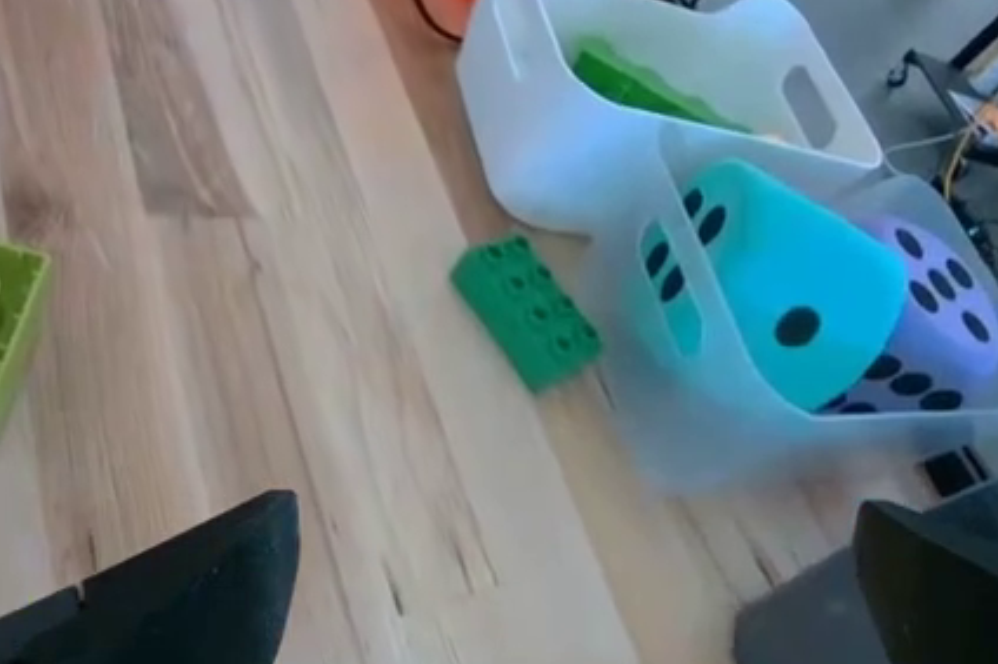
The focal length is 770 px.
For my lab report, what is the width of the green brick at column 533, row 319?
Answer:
1.3 in or so.
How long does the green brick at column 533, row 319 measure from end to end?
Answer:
2.5 in.
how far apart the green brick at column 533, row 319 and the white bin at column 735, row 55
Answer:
The distance is about 9.9 in.
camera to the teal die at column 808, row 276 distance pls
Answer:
Roughly 11.0 in from the viewpoint.
